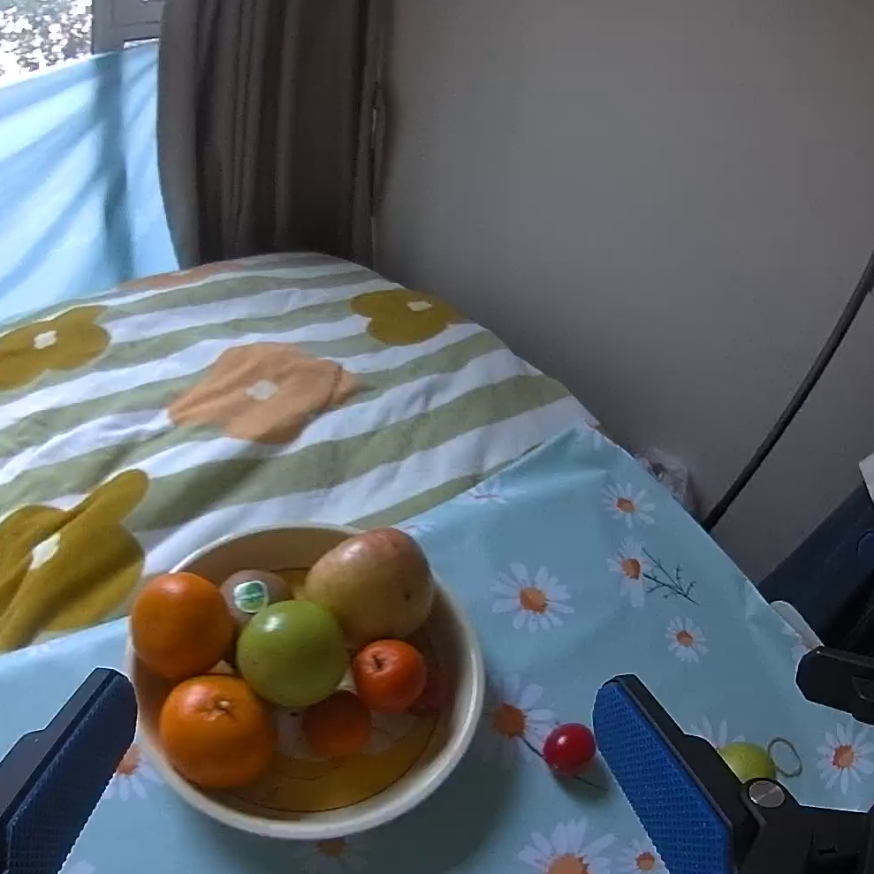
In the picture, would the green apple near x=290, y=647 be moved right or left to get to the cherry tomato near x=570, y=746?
right
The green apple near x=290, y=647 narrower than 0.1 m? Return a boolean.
true
